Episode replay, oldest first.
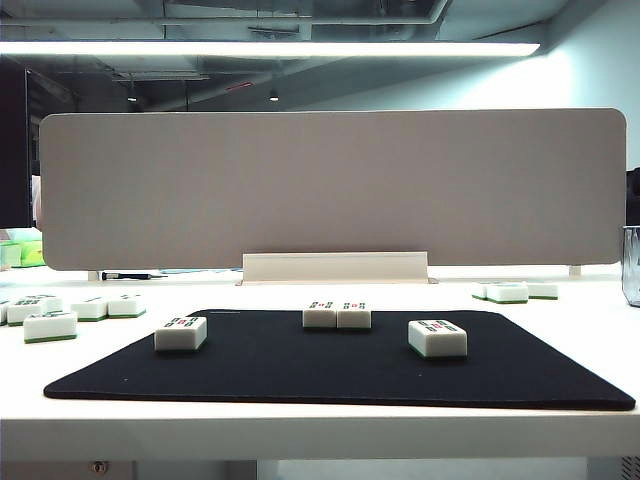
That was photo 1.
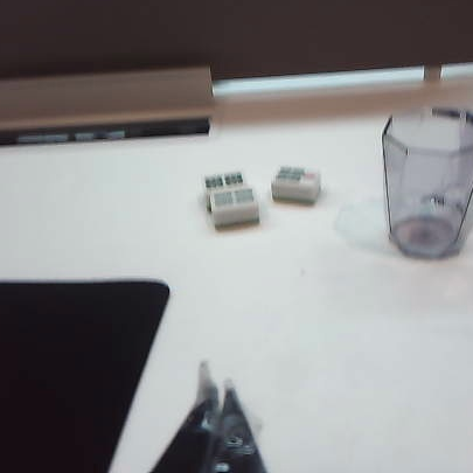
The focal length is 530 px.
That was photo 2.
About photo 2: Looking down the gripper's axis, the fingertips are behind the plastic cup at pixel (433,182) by 29.0 cm.
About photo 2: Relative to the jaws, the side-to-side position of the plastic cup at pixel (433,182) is 12.9 cm to the right.
